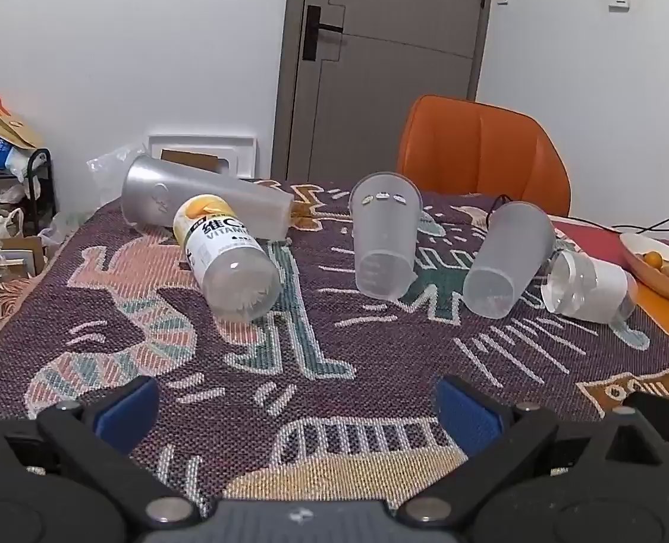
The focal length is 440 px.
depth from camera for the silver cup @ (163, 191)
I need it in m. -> Roughly 0.439 metres.
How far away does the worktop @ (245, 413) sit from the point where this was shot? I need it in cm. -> 26.8 centimetres, roughly.
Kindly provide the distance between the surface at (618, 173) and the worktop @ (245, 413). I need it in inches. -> ~48.8 inches
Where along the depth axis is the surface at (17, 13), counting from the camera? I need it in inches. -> It's roughly 49.0 inches from the lens.
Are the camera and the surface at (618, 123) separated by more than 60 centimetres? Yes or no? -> Yes
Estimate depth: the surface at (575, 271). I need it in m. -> The depth is 0.402 metres.
